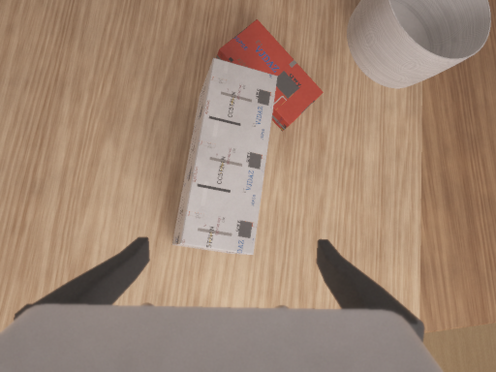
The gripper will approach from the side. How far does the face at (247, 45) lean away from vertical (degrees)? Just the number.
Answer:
90
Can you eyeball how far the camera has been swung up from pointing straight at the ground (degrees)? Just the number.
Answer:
19
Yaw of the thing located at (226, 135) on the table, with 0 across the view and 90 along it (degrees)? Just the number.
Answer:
82
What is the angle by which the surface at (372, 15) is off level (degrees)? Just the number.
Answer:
87
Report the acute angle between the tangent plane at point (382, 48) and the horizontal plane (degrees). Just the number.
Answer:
86
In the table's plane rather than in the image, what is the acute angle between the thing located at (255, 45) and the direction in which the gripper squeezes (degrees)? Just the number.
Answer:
43
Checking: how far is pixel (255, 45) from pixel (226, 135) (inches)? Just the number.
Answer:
4.9
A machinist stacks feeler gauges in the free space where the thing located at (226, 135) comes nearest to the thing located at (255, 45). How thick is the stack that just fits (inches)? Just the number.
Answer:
0.3
